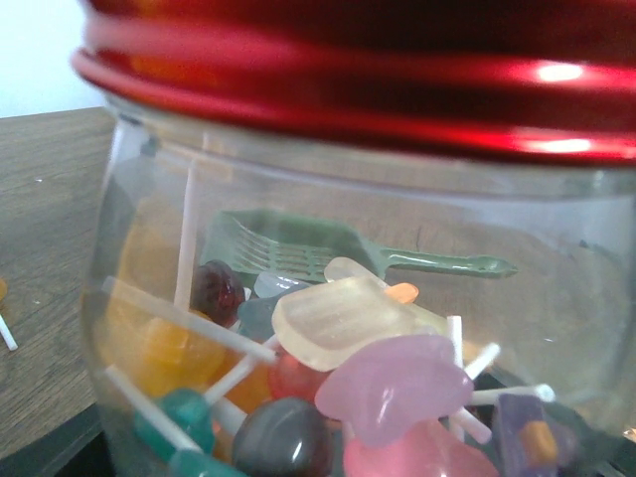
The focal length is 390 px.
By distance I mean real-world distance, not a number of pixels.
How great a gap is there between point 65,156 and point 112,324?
0.834 feet

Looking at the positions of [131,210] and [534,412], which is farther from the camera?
[131,210]

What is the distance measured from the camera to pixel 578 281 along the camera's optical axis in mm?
254

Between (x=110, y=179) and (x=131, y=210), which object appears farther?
(x=110, y=179)

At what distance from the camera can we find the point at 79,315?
0.17 meters

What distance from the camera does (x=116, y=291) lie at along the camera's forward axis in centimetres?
18.0

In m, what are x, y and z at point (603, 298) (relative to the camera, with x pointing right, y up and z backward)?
(0.176, -0.036, -0.241)

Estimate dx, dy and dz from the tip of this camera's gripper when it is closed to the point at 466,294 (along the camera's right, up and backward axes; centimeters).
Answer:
(8.3, 0.4, -12.9)

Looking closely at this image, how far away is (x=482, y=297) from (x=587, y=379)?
0.06 m

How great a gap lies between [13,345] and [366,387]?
0.15m

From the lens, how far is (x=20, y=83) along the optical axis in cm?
46.2

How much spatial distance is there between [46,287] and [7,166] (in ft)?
0.60

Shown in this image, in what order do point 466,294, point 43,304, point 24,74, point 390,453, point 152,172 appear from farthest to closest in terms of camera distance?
1. point 24,74
2. point 152,172
3. point 466,294
4. point 43,304
5. point 390,453

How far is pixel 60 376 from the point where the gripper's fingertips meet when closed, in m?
0.11

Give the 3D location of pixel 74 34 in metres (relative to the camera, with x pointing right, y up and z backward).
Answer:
(-0.331, 0.277, -0.513)

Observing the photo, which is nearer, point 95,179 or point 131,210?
point 131,210

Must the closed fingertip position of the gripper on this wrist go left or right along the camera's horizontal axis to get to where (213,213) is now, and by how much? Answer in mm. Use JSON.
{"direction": "left", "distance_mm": 70}

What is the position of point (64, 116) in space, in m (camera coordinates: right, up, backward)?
(-0.308, 0.149, -0.460)

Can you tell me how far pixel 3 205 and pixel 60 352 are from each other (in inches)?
6.02

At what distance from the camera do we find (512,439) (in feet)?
0.21

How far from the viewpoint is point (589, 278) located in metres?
0.26

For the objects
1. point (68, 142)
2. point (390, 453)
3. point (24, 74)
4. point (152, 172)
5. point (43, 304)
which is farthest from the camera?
point (24, 74)

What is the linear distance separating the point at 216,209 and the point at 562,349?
8.36 inches

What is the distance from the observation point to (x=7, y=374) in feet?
0.45

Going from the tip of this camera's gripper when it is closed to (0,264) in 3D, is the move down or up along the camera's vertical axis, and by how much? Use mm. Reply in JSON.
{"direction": "up", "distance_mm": 23}

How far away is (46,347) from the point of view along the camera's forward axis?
15.1 cm

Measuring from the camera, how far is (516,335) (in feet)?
0.66
